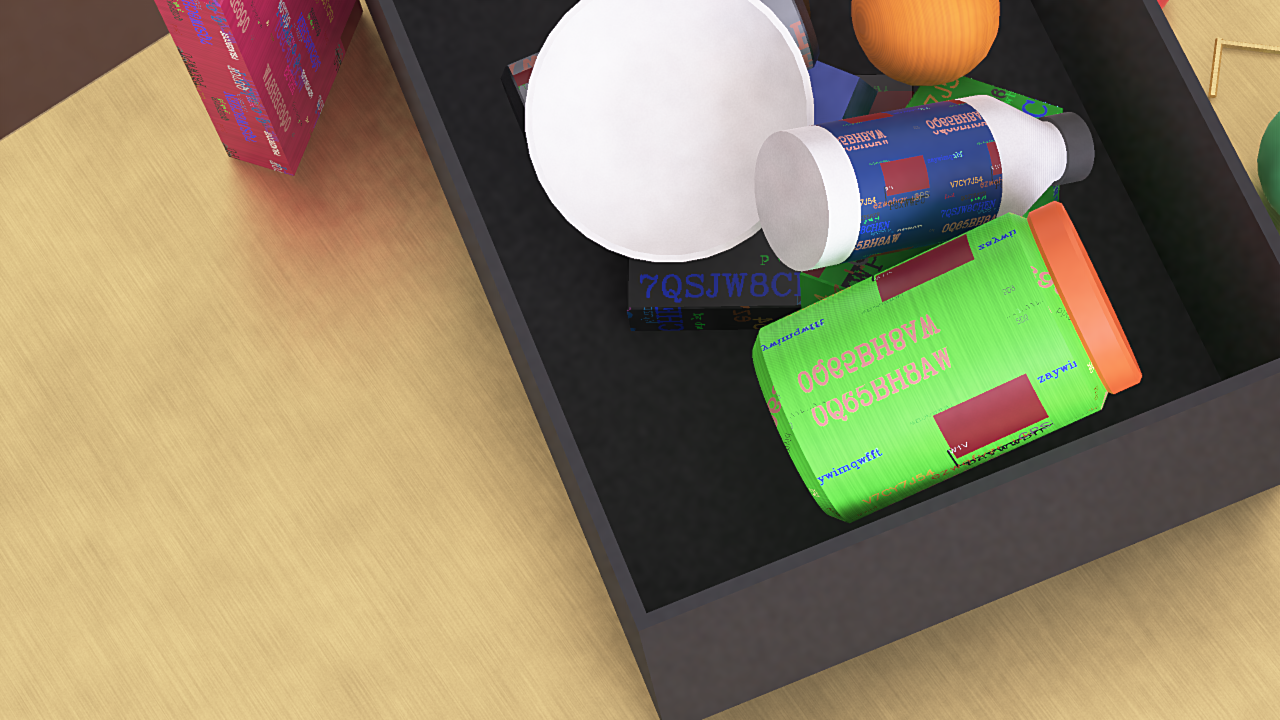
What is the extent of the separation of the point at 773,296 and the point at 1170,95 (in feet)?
0.68

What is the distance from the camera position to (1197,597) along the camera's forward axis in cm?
136.1

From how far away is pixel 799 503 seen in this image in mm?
1386

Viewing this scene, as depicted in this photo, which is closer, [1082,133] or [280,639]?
[1082,133]

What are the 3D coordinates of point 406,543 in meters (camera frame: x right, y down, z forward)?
(-0.106, 0.084, 1.396)

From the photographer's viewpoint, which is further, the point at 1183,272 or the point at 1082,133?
the point at 1183,272

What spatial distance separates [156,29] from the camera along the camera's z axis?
2.16m

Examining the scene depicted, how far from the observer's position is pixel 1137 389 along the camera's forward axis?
1394 millimetres

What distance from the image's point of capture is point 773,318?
4.602 ft

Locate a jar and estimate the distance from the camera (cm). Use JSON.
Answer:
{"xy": [943, 362], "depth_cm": 119.3}

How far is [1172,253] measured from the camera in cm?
139.0

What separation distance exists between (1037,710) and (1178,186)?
238mm

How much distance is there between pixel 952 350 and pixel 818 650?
0.632ft

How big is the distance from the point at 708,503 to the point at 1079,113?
25.8 cm

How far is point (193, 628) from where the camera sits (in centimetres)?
138.9

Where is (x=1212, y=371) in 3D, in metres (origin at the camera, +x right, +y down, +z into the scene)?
(0.260, 0.005, 1.394)

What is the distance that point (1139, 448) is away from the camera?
1.24 meters
